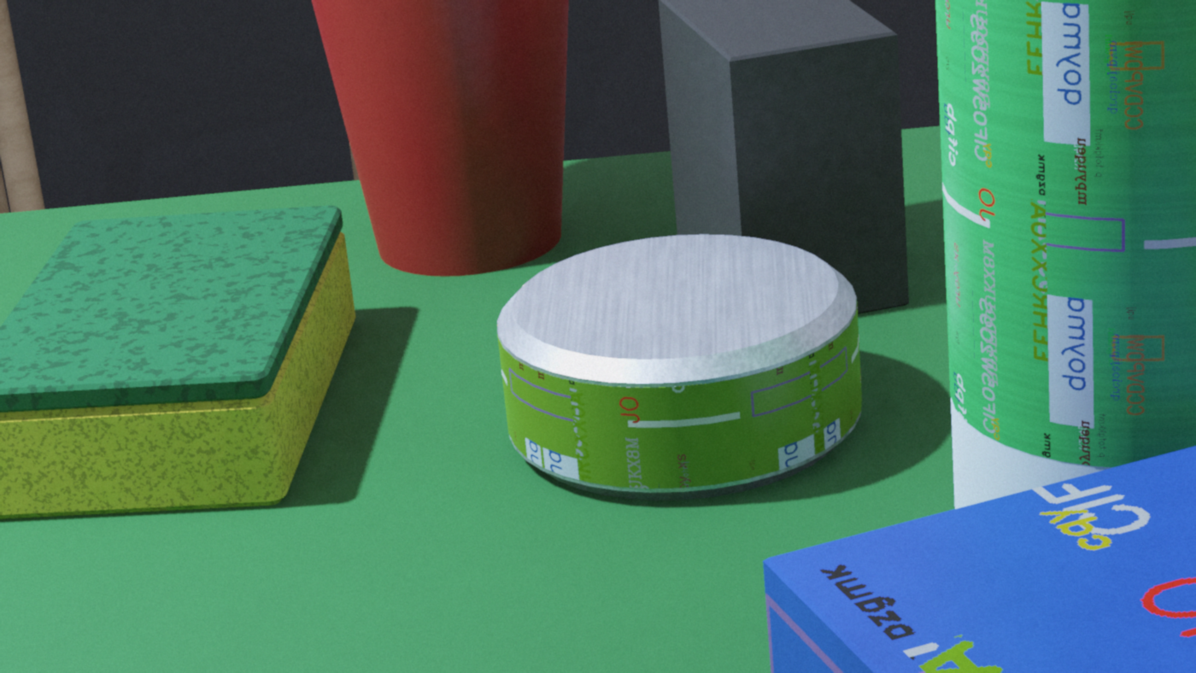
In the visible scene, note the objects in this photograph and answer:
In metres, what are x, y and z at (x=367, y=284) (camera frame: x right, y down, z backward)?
(-0.065, -0.015, -0.716)

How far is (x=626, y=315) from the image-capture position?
0.586 metres

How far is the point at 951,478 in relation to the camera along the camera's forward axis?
0.573 metres

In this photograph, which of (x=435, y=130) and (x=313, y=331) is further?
(x=435, y=130)

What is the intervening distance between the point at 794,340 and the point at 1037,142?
0.117 meters

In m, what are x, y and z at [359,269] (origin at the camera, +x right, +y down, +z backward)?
(-0.069, -0.019, -0.728)

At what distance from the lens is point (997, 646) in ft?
1.328

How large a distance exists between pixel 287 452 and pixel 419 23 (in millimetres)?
141

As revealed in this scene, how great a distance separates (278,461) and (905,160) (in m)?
0.265

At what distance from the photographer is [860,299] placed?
26.10 inches

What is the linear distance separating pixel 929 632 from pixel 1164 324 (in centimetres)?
9.2

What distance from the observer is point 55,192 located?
278.9 cm

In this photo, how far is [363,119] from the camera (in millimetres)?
703

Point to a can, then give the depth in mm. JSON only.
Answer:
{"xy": [681, 366], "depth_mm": 560}

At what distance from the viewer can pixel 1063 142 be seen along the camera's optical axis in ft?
1.511

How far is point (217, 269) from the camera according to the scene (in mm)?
642

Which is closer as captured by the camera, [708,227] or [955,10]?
[955,10]

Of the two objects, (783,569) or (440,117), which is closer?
(783,569)
